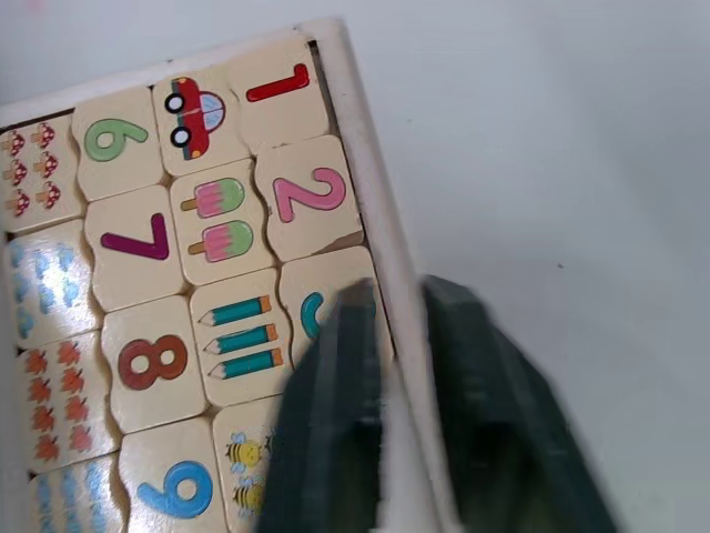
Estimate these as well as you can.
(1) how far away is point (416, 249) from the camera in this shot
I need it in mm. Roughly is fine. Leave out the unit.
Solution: 127
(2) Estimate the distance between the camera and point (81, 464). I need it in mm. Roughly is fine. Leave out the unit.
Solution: 123
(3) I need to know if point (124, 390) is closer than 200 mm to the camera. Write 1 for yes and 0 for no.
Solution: 1
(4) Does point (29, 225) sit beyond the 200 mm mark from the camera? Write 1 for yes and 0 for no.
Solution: 0
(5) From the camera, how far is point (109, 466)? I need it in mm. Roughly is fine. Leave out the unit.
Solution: 122
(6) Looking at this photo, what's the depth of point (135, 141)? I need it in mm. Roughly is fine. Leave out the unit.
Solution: 138
